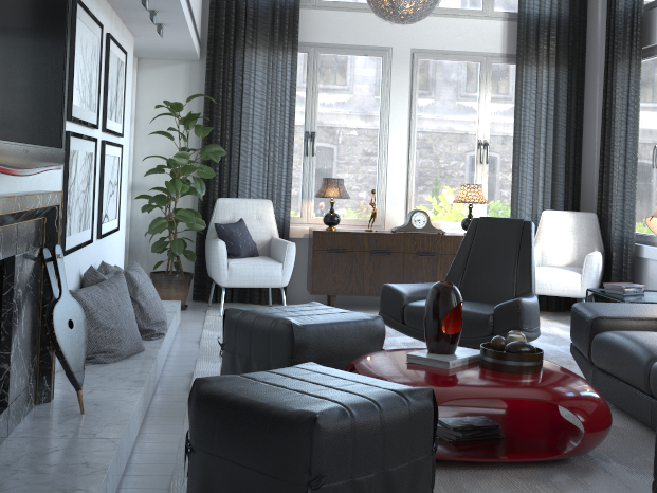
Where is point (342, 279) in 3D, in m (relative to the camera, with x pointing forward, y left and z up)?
(7.08, -0.10, -0.25)

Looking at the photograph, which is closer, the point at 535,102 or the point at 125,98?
the point at 125,98

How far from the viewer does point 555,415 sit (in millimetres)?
3989

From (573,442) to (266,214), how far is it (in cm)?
396

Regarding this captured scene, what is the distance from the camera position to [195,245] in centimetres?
745

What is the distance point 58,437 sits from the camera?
120 inches

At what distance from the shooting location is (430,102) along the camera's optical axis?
24.8 ft

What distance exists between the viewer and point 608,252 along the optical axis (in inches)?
289

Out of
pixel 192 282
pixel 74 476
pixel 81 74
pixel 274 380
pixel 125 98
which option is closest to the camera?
pixel 74 476

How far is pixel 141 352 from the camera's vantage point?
447 centimetres

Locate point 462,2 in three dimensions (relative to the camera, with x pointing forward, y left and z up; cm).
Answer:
(753, -110, 200)

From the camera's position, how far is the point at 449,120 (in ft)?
24.9

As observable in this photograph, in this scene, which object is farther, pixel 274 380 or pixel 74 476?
pixel 274 380

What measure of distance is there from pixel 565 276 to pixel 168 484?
4453 mm

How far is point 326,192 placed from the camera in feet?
23.2

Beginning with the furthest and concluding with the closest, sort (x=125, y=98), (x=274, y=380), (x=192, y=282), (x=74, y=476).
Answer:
(x=192, y=282) > (x=125, y=98) > (x=274, y=380) > (x=74, y=476)

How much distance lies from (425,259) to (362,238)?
0.51 m

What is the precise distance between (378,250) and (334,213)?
435 millimetres

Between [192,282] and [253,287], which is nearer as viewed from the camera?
[253,287]

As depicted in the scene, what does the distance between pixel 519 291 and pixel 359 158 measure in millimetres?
2646

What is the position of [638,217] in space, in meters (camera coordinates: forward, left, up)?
(7.15, -2.37, 0.22)

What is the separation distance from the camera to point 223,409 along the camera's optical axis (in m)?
2.80

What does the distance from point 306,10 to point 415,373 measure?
4569 mm
